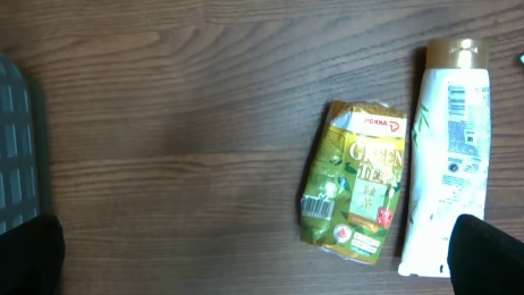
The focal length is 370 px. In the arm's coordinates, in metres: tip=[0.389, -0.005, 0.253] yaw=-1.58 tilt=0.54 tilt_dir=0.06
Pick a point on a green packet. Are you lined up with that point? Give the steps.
Green packet: pixel (351, 197)
Where the gripper would land: (260, 161)
Error right in the picture ≈ 0.077 m
Error up in the picture ≈ -0.028 m
Picture right, in the arm's axes = (cos(yaw), sin(yaw)) = (cos(-1.58), sin(-1.58)) = (-0.009, -1.000)
Picture up, in the arm's axes = (-sin(yaw), cos(yaw)) = (1.000, -0.009)
Move = error right * picture right + error up * picture up = 0.077 * (-0.009, -1.000) + (-0.028) * (1.000, -0.009) = (-0.029, -0.077) m
Target = tip + move = (0.389, -0.005) + (-0.029, -0.077) = (0.360, -0.082) m
Distance to move = sqrt((-0.029)^2 + (-0.077)^2) = 0.082 m
Lined up (within 0.02 m)? 0.082 >= 0.02, so no
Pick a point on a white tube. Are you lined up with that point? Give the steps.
White tube: pixel (450, 131)
Where the gripper would land: (260, 161)
Error right in the picture ≈ 0.160 m
Error up in the picture ≈ 0.028 m
Picture right, in the arm's axes = (cos(yaw), sin(yaw)) = (cos(-1.58), sin(-1.58)) = (-0.009, -1.000)
Picture up, in the arm's axes = (-sin(yaw), cos(yaw)) = (1.000, -0.009)
Move = error right * picture right + error up * picture up = 0.160 * (-0.009, -1.000) + 0.028 * (1.000, -0.009) = (0.027, -0.160) m
Target = tip + move = (0.389, -0.005) + (0.027, -0.160) = (0.416, -0.165) m
Distance to move = sqrt(0.027^2 + (-0.160)^2) = 0.162 m
Lined up (within 0.02 m)? 0.162 >= 0.02, so no
